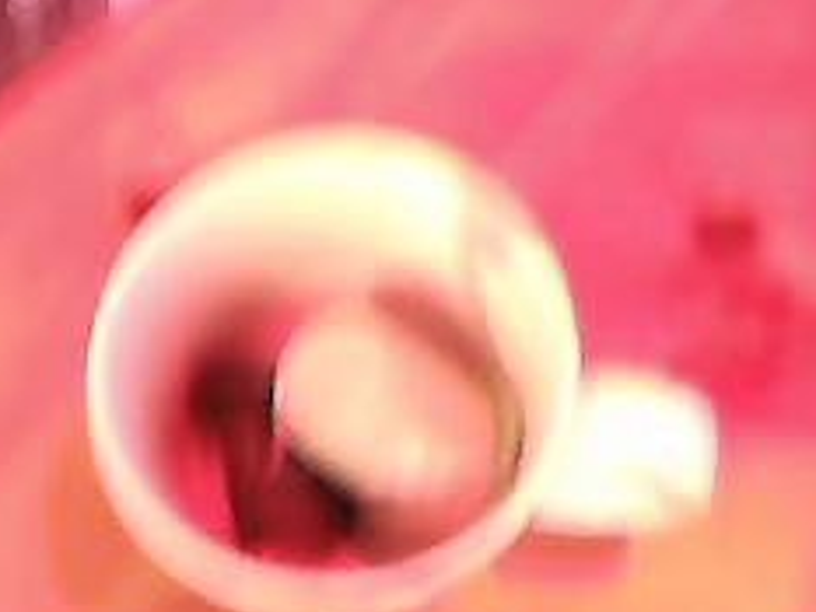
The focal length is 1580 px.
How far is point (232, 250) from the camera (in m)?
0.291
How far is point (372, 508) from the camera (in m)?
0.308
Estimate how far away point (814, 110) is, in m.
0.367
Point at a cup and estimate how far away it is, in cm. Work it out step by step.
Position in the image: (309, 218)
Edges: (91, 457), (569, 296)
Span in the image = sqrt((569 - 91)^2 + (457 - 296)^2) = 504 px
True span ≈ 8.4 cm
Distance from the camera = focal length * true span / span in the image = 1580 * 8.4 / 504 = 26.3 cm
